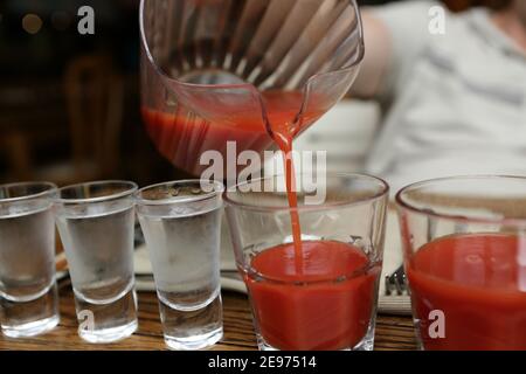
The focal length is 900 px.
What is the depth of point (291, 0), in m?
0.59
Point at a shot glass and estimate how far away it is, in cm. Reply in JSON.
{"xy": [311, 263], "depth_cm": 44.4}
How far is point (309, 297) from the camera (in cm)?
43.5
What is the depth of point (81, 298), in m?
0.49
